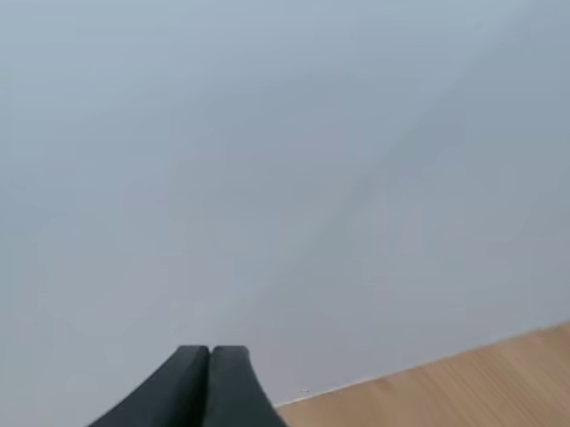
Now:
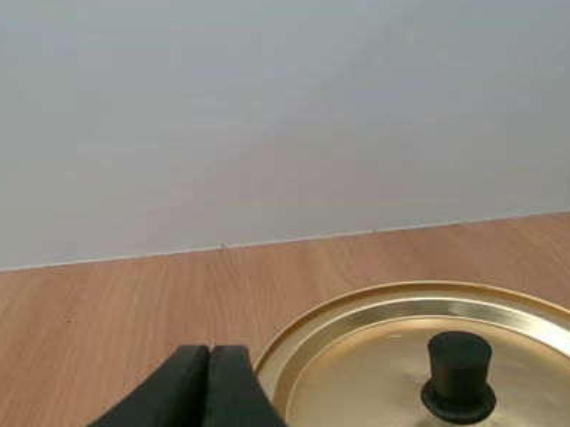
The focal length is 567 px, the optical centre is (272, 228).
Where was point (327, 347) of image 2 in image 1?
out of view
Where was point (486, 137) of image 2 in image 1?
[399, 310]
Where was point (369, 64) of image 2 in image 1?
[291, 277]
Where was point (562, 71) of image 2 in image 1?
[455, 253]
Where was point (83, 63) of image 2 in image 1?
[32, 321]
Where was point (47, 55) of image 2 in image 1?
out of view
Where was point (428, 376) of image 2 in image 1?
out of view
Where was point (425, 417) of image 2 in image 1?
out of view
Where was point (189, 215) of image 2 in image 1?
hidden
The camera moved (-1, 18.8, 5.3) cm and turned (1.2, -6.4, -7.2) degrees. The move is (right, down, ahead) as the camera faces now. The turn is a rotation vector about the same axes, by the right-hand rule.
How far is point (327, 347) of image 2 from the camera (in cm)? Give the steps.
Match in image 1: out of view, so can't triangulate
Depth ≈ 26.5 cm
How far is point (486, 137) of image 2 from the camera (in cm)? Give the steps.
Match in image 1: (399, 310)
Lens distortion: small
Without the rotation = (399, 310) rotated by (-1.2, 6.4, 7.2) degrees = (455, 345)
Disparity in y = 345 − 137 = 208 px
Pixels from centre = 345 − 228 = 117 px
Depth = (focal length × move down − pixels from centre × move ahead) / disparity = (567 × 18.8 − 117 × 5.3) / 208 = (10659.6 − 620.1) / 208 = 10039.5 / 208 = 48.3 cm
